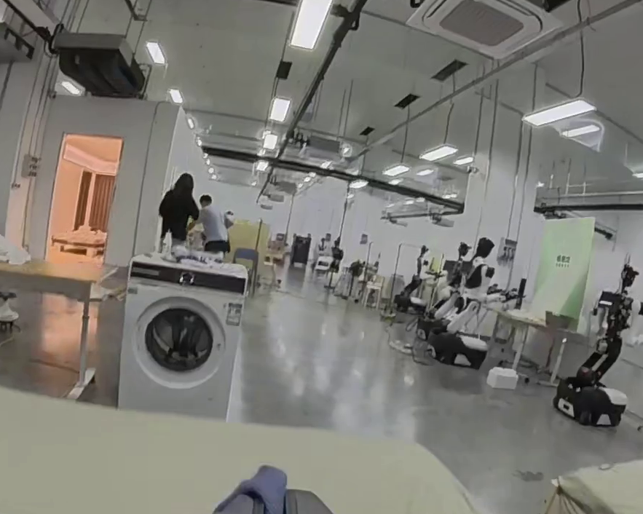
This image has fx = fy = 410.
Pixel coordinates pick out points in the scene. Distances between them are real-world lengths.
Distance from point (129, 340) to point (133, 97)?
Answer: Measured in 3D, the distance from point (133, 97) to point (129, 340) is 5.972 meters.
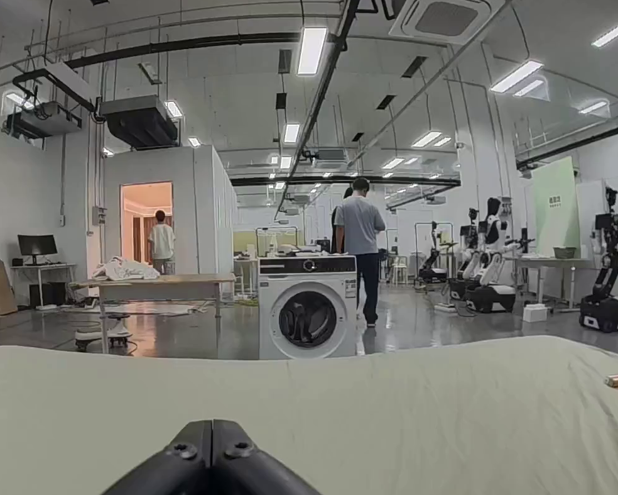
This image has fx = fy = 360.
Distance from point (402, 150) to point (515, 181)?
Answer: Measured in 3D, the distance from point (515, 181) to point (402, 150) is 3.055 meters.
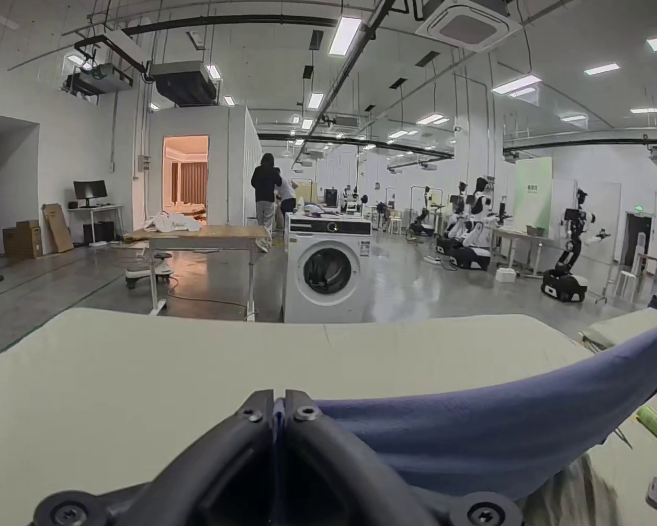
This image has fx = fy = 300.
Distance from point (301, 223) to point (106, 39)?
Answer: Measured in 3D, the distance from point (106, 39) to point (301, 223) is 4.518 meters.
